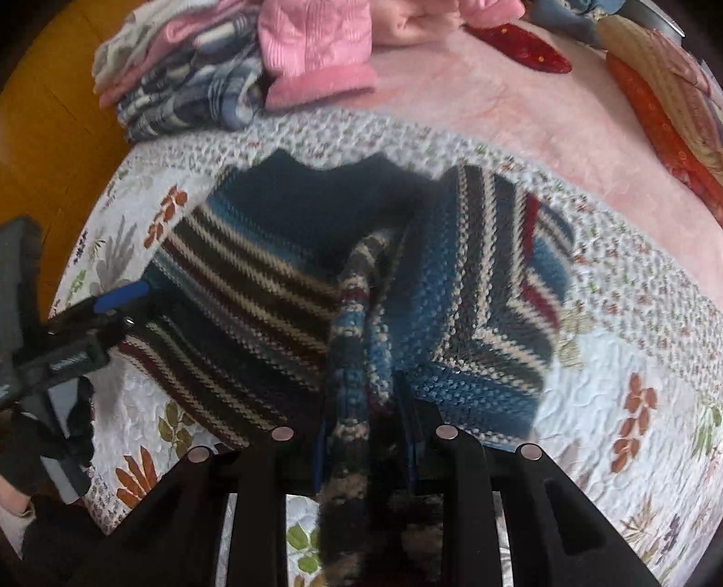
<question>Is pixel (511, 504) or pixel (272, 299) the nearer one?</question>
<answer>Pixel (511, 504)</answer>
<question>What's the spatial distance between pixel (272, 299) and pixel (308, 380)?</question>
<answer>About 6.9 cm</answer>
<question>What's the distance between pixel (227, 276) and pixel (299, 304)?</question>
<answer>About 7.8 cm</answer>
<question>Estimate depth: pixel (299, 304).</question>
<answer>About 20.1 cm</answer>
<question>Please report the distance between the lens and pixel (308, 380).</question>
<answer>About 17.6 cm</answer>
